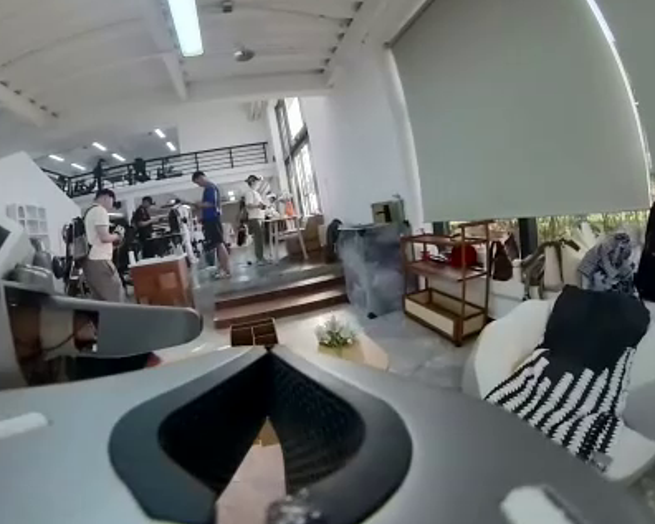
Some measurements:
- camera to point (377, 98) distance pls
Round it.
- Seen from the camera, point (377, 98) lies at a depth of 211 cm.
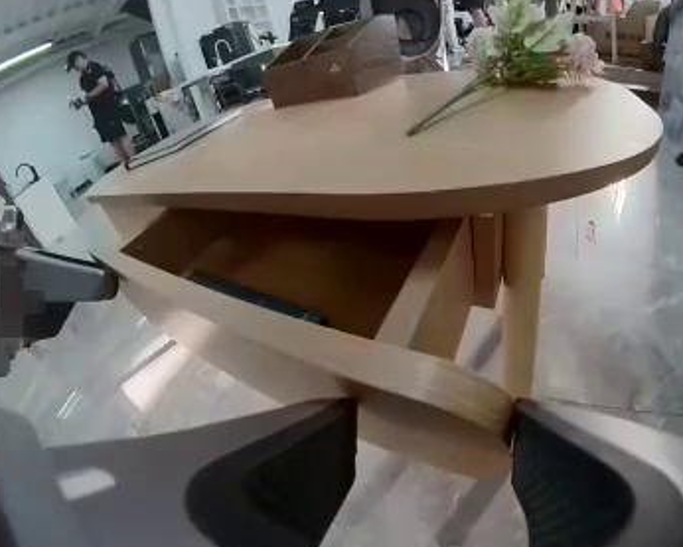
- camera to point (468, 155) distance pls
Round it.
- Seen from the camera, point (468, 155) lies at a depth of 14 cm.
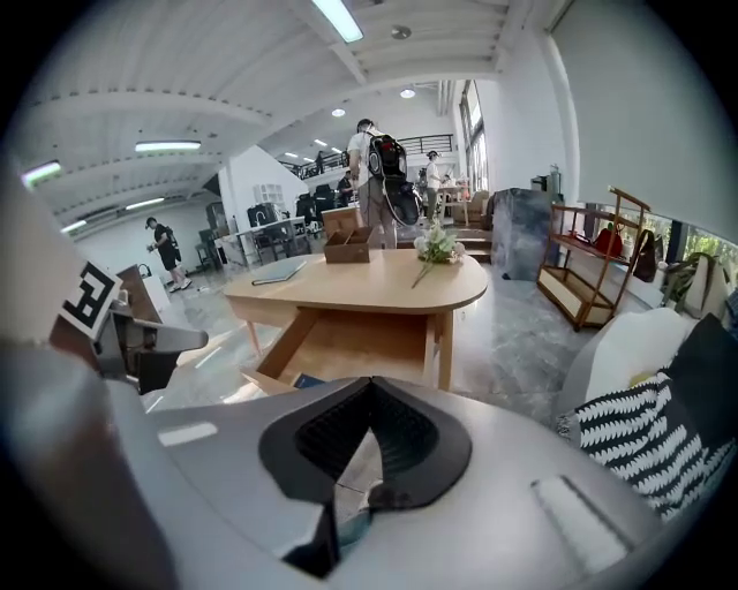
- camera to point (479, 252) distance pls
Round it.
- Seen from the camera, point (479, 252) lies at a depth of 181 cm.
